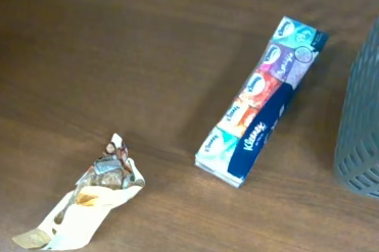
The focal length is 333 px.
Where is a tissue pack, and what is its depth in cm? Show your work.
Pixel: (260, 100)
Edges: (242, 88), (282, 112)
Size in the image = √((282 − 242)² + (112 − 88)²) = 47 px
Real size ≈ 6.6 cm
Distance from the camera = focal length × real size ÷ size in the image = 333 × 6.6 ÷ 47 = 46.8 cm
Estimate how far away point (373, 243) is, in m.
0.446
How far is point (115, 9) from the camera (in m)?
0.629
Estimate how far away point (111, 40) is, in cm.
60.8
